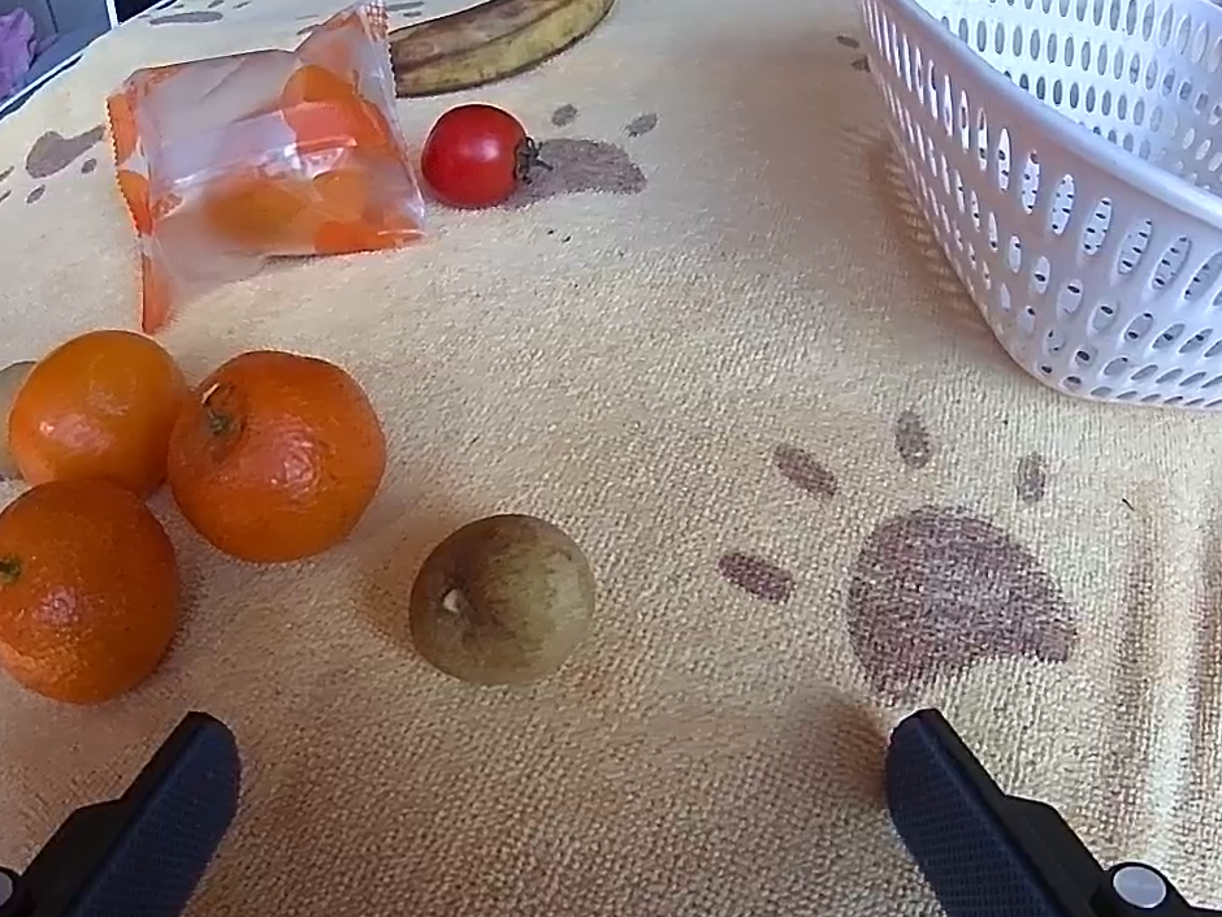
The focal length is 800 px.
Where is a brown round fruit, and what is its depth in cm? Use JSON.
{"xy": [501, 600], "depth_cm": 11.5}
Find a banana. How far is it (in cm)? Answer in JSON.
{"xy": [511, 22], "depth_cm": 24.3}
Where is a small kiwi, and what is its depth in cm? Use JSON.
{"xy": [0, 416], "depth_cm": 15.2}
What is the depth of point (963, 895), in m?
0.079
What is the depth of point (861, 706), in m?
0.120
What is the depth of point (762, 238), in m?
0.195
